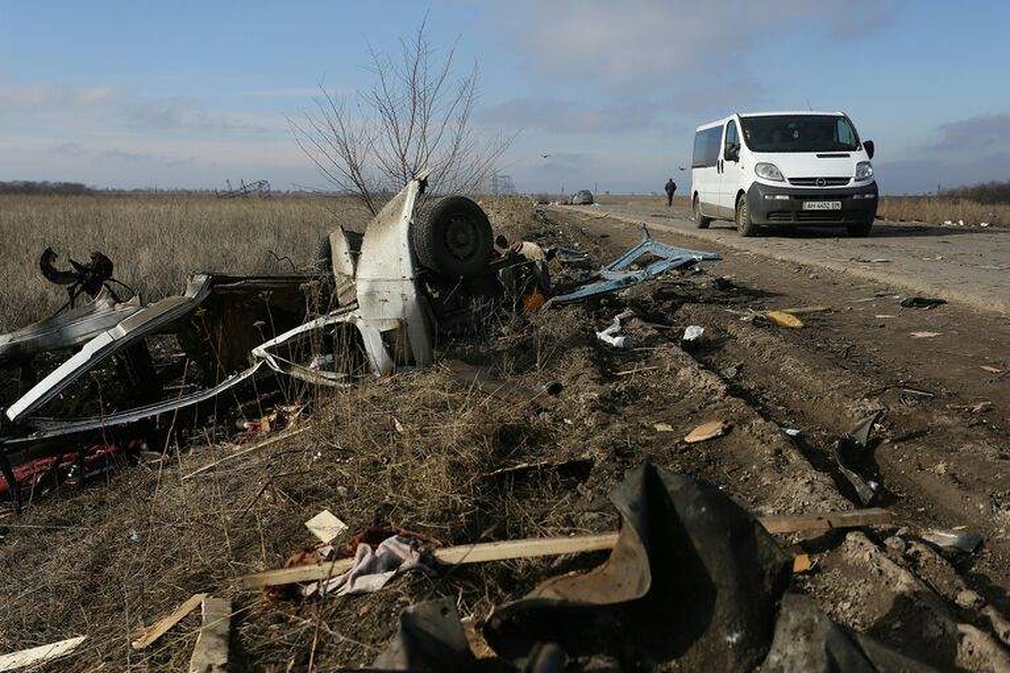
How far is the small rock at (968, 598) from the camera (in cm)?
239.6
